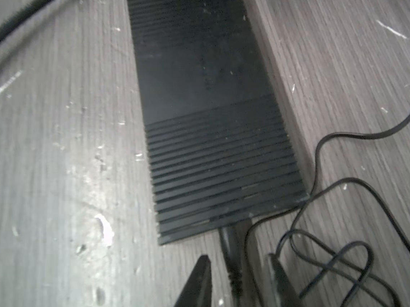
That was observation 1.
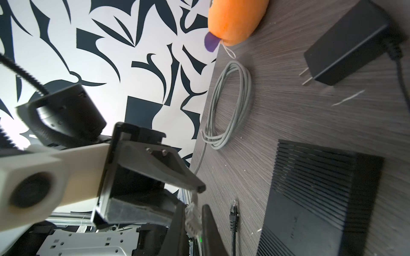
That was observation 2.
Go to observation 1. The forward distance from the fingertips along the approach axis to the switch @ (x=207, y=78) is 0.061 m.
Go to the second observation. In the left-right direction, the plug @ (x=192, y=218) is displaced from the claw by 0.001 m to the left.
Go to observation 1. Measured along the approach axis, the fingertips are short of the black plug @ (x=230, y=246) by 0.017 m.
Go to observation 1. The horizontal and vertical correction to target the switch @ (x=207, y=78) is 0.015 m to the left and 0.053 m up.
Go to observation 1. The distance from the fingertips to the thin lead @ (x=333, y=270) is 0.056 m.
